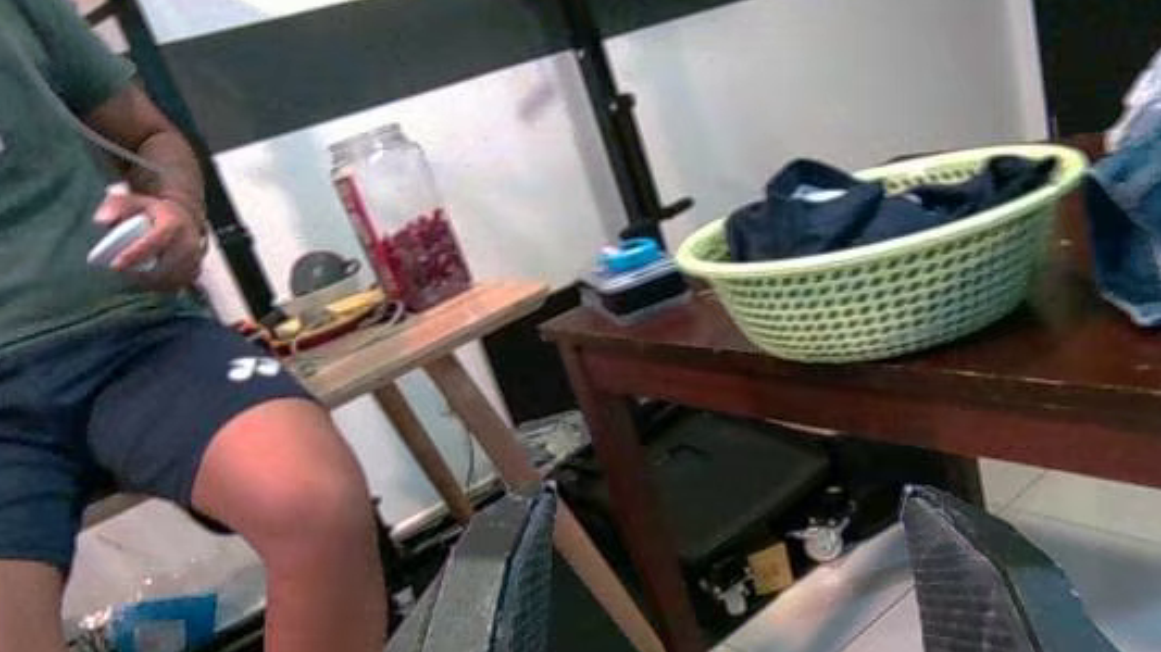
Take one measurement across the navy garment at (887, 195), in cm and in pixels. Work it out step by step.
Actual size ≈ 23.2 cm
Endpoints: (728, 217), (1051, 173)
Size in the image = √((1051 − 728)² + (217 − 173)²) = 326 px
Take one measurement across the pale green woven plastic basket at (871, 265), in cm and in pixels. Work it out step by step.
Actual size ≈ 21.7 cm
Endpoints: (726, 307), (1052, 214)
Size in the image = √((1052 − 726)² + (307 − 214)²) = 339 px
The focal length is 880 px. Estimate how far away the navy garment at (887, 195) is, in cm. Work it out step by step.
Distance = focal length × actual size / size in the image = 880 × 23.2 / 326 = 62.6 cm
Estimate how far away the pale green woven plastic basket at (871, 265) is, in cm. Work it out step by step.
Distance = focal length × actual size / size in the image = 880 × 21.7 / 339 = 56.3 cm
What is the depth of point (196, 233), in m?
0.907
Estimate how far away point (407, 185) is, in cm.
113.9
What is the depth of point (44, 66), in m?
0.888
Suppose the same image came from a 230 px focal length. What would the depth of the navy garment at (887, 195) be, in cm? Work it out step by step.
Distance = focal length × actual size / size in the image = 230 × 23.2 / 326 = 16.4 cm
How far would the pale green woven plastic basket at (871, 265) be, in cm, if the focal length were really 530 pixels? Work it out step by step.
Distance = focal length × actual size / size in the image = 530 × 21.7 / 339 = 33.9 cm
